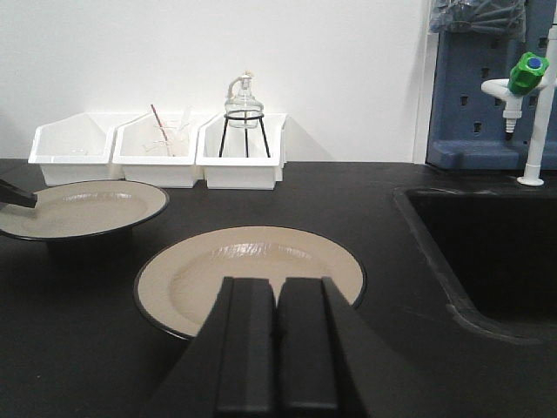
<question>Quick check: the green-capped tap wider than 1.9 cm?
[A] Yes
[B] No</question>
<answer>[A]</answer>
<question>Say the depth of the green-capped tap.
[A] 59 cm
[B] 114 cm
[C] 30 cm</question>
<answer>[A]</answer>
